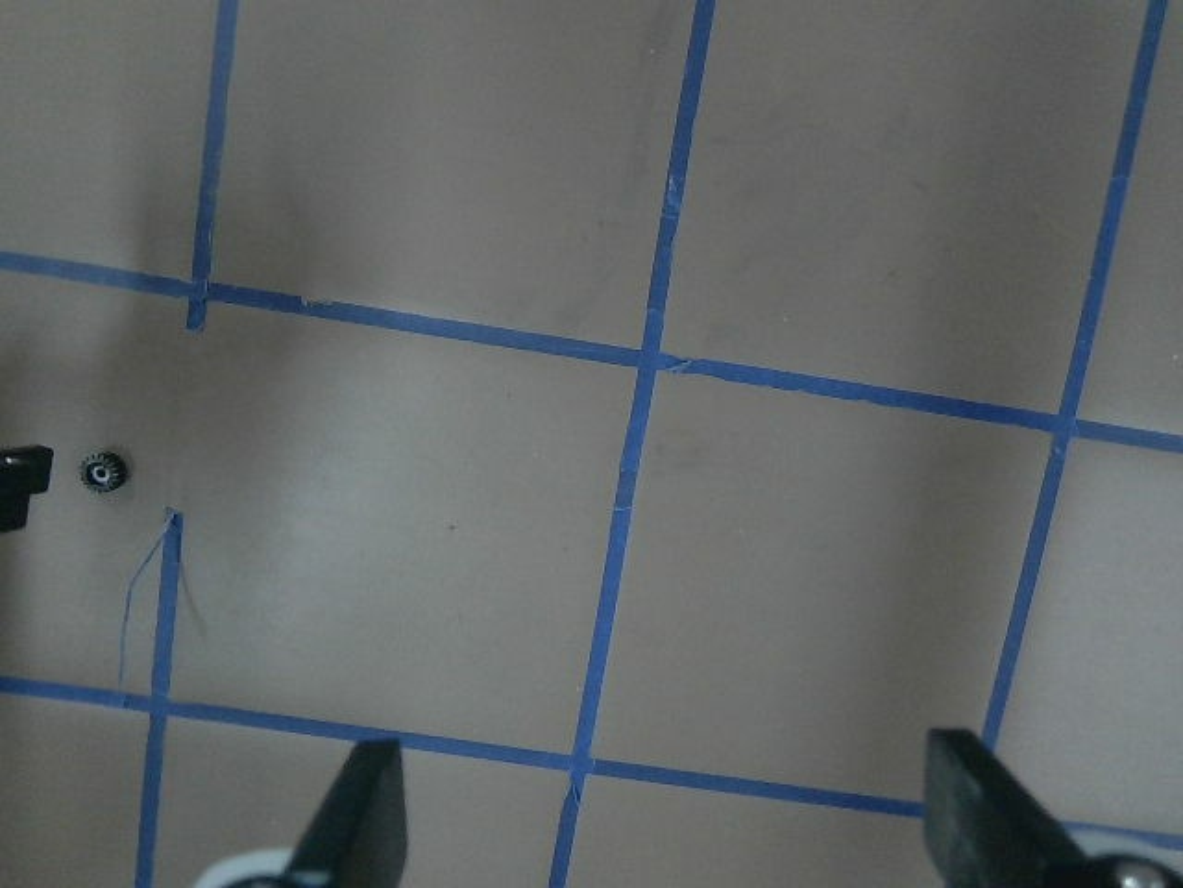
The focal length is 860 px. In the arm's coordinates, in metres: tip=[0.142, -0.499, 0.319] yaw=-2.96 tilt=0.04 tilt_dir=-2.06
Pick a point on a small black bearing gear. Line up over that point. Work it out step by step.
Small black bearing gear: pixel (104, 470)
Spot straight below the gripper: (604, 501)
Offset right in the picture ≈ -0.274 m
Offset up in the picture ≈ 0.025 m
Picture right, in the arm's axes = (cos(yaw), sin(yaw)) = (cos(-2.96), sin(-2.96)) = (-0.984, -0.181)
Picture up, in the arm's axes = (-sin(yaw), cos(yaw)) = (0.181, -0.984)
Move = offset right × picture right + offset up × picture up = -0.274 × (-0.984, -0.181) + 0.025 × (0.181, -0.984) = (0.274, 0.025) m
Goal = tip + move = (0.142, -0.499) + (0.274, 0.025) = (0.416, -0.474) m
Length of the move = √(0.274² + 0.025²) = 0.275 m
Lined up before moving (within 0.02 m)? 0.275 ≥ 0.02, so no
